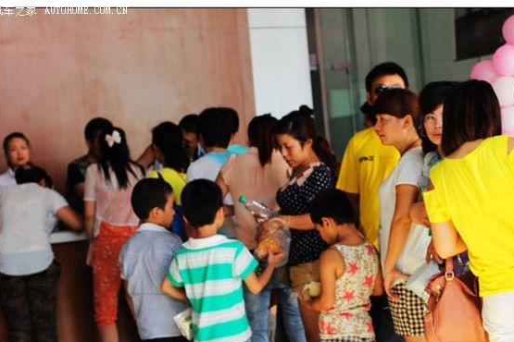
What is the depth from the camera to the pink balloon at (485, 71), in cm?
628.5
